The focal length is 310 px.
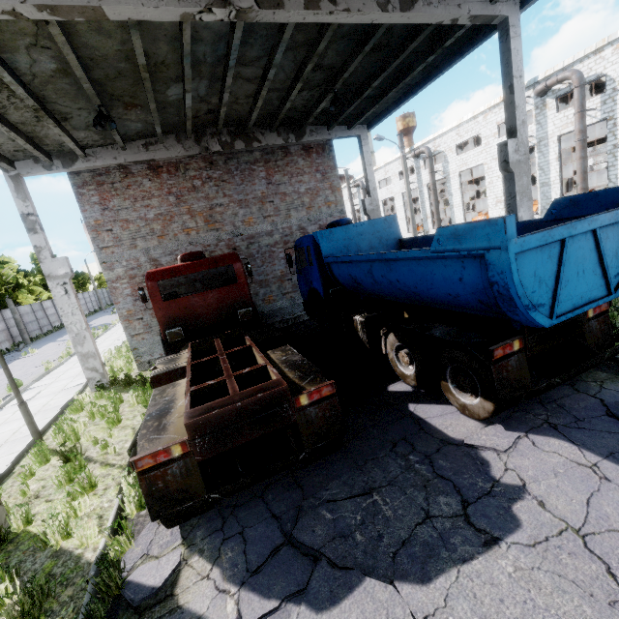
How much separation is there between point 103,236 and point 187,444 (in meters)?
10.7

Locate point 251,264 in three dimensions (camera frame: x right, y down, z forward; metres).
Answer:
(-2.53, -1.98, 13.62)

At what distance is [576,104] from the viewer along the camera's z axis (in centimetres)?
1992

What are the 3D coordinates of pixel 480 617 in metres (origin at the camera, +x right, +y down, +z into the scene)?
(1.49, 2.68, 2.70)

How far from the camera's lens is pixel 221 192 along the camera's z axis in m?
12.8

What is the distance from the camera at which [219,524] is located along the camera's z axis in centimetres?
434

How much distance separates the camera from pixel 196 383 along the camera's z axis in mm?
6090

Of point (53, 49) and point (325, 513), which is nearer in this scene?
point (325, 513)

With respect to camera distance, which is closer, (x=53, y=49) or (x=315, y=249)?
(x=53, y=49)

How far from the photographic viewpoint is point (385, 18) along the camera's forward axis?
6473mm

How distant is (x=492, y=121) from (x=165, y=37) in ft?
94.9

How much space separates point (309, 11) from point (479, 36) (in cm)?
574

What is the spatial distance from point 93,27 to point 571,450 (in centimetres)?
1075

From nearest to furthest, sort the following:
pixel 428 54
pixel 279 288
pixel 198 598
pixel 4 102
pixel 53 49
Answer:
pixel 198 598 → pixel 53 49 → pixel 4 102 → pixel 428 54 → pixel 279 288

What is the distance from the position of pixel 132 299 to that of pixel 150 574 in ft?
34.2

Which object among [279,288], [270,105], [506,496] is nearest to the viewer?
[506,496]

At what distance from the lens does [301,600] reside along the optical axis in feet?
10.5

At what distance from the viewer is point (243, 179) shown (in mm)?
13062

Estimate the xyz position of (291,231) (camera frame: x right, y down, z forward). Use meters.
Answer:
(-0.81, -3.54, 14.06)

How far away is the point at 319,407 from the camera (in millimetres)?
4574

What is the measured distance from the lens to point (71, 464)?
6.21 meters

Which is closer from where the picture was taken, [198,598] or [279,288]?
[198,598]

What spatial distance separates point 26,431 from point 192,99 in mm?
11103
